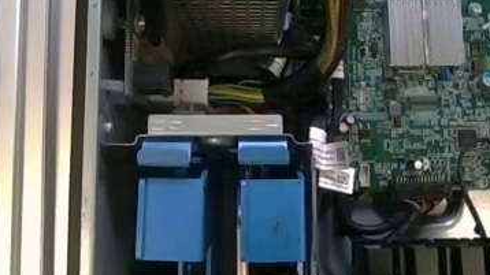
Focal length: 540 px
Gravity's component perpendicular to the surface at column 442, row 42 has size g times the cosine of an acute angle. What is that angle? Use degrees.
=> 3°
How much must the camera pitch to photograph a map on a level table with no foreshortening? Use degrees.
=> 3°
